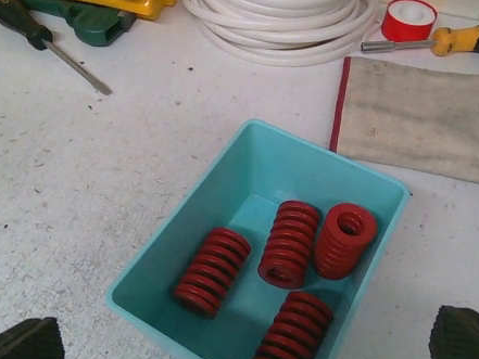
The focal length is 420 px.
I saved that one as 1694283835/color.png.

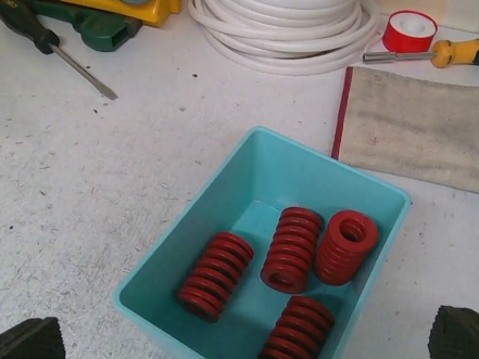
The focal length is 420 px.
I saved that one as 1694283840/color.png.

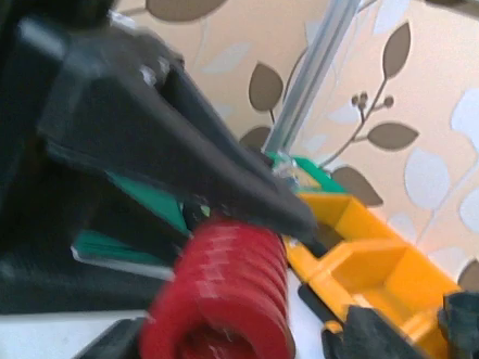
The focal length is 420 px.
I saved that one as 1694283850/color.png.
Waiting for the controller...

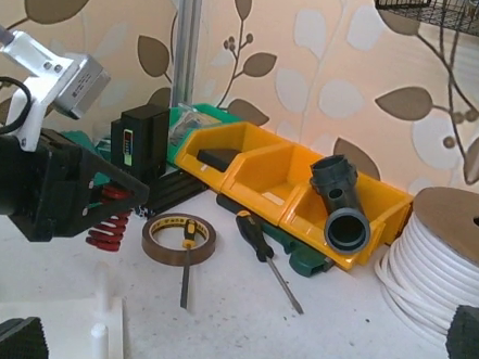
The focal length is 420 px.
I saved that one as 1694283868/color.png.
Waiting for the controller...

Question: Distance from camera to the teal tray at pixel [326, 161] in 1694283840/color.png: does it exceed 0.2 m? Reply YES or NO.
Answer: YES

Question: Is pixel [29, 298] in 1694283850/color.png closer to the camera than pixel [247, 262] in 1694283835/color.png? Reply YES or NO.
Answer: YES

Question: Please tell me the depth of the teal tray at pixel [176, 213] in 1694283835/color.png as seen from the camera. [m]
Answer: 0.228

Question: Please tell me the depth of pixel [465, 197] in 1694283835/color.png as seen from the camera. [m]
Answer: 0.325

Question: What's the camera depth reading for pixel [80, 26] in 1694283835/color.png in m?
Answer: 0.411

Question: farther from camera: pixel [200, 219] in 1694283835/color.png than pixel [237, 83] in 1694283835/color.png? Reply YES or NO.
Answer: NO

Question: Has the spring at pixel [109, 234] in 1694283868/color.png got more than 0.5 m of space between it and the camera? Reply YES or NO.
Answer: NO

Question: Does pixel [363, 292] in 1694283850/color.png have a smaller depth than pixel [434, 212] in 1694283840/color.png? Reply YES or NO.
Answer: NO

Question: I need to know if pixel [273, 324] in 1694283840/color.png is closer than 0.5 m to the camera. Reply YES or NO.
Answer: YES

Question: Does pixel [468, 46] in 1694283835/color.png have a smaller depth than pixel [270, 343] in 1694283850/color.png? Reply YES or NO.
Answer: NO

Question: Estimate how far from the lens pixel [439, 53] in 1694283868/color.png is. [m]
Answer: 0.577

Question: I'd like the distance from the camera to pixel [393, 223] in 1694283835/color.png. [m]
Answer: 0.227

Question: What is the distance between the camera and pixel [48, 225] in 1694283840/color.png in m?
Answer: 0.304

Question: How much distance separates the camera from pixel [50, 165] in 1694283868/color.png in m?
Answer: 0.253

